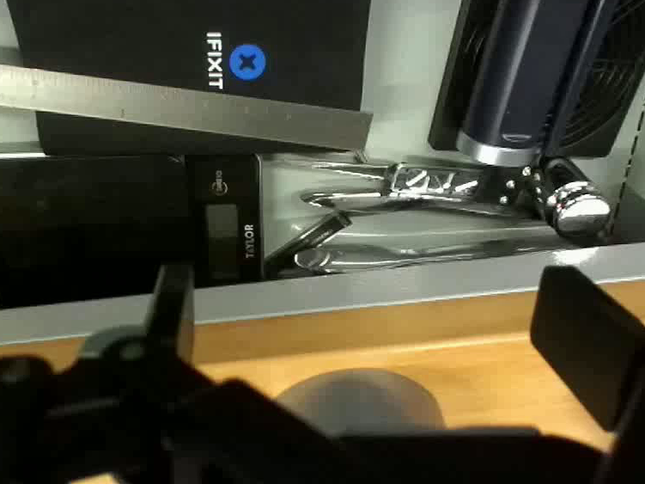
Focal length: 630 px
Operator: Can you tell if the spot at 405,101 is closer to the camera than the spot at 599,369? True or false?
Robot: false
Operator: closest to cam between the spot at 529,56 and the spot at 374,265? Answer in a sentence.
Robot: The spot at 529,56 is the nearer one.
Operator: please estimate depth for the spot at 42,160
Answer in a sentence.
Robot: The depth is 38.2 cm.
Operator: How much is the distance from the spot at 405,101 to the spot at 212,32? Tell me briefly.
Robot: Looks like 14.1 cm.
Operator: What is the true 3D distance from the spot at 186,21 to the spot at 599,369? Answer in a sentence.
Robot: It's about 28.7 cm.
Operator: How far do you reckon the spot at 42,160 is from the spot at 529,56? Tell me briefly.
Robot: roughly 29.7 cm
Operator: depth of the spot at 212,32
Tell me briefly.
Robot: 35.0 cm from the camera.
